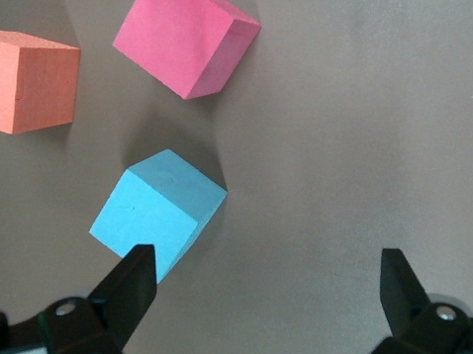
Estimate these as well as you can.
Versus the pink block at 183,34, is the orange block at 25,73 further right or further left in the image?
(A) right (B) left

B

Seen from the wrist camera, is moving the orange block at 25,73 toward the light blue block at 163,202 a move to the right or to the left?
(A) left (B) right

B

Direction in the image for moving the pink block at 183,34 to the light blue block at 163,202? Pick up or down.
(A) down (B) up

A

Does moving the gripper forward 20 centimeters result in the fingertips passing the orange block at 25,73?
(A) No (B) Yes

B

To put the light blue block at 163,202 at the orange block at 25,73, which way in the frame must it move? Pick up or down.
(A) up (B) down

A

